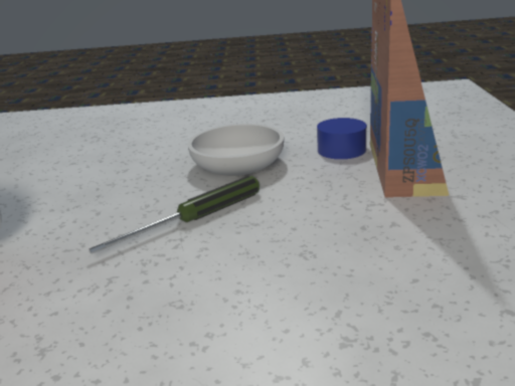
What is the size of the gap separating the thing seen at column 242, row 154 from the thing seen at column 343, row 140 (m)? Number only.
0.033
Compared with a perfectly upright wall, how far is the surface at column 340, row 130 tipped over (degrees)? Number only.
88
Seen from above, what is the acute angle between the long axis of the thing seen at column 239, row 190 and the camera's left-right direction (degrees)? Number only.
40
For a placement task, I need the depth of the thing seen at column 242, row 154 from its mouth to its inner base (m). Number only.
0.022
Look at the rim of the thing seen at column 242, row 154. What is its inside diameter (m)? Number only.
0.076
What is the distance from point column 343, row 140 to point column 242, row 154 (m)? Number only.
0.093
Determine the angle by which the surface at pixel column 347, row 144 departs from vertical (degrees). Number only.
0
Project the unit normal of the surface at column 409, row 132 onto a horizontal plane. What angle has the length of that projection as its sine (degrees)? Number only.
90
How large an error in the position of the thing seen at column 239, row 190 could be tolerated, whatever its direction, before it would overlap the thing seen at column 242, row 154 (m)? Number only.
0.016
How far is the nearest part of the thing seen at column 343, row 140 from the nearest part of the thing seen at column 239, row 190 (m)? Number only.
0.087
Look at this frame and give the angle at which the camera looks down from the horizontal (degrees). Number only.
26
